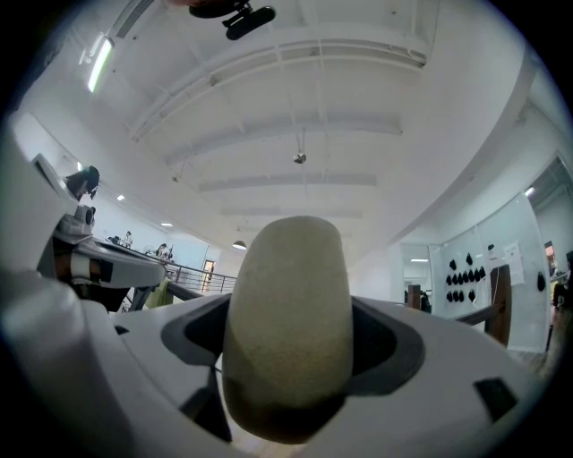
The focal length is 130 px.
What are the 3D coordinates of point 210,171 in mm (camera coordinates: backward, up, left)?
(-3378, 1726, 2241)

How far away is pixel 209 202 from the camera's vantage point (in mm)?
4644

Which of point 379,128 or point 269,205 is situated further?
point 269,205

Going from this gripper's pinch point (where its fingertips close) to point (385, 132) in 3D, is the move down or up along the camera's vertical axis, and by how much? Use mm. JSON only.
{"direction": "up", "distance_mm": 1705}

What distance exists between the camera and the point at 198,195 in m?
4.186

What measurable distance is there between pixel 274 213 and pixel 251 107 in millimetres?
3440

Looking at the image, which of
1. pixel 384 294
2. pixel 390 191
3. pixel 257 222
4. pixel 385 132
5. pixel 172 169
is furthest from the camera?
pixel 257 222

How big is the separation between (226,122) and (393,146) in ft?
10.530

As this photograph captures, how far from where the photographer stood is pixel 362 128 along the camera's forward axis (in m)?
1.749

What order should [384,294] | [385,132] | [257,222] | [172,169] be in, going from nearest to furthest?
[385,132] → [384,294] → [172,169] → [257,222]

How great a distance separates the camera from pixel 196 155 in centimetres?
255.7

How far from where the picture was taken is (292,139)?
233.2 cm

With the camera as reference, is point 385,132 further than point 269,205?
No

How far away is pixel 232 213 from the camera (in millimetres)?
5034

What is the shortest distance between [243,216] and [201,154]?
287.8 cm

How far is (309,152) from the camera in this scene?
260.1 centimetres

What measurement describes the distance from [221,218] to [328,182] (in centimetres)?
441.0

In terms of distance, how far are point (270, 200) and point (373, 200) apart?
3.144 metres

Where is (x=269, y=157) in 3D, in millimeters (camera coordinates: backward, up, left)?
(-2867, 1693, 433)

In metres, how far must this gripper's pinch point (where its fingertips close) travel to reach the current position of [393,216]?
2.875

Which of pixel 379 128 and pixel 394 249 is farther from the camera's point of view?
pixel 394 249

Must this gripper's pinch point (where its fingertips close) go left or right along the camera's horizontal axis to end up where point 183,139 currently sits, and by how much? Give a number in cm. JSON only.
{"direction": "left", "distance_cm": 241.3}

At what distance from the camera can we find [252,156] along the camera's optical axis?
284.6cm

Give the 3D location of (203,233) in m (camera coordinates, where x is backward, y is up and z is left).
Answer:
(-4.630, -0.074, 3.235)

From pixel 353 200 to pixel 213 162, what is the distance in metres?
4.095

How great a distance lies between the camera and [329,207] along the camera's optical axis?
4.296m

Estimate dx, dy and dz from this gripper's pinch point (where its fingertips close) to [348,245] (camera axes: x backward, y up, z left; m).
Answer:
(-5.837, -0.622, -2.801)
